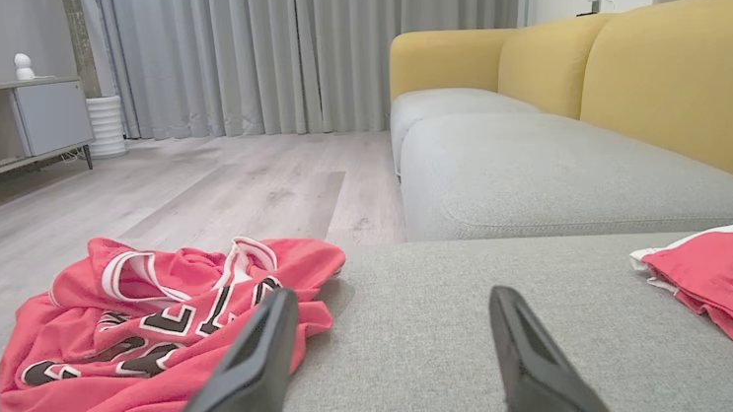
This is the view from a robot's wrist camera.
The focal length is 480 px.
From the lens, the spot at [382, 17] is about 3.65 metres away.
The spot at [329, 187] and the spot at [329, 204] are 0.26 metres apart.
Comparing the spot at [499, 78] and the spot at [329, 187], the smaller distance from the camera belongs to the spot at [329, 187].
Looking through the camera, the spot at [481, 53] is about 2.81 metres away.
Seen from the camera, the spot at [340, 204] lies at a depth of 1.97 metres.
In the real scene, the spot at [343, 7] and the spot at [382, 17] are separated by 0.28 metres, point to point.
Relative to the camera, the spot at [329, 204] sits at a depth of 1.98 metres.
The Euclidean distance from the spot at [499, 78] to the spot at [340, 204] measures 1.41 metres.
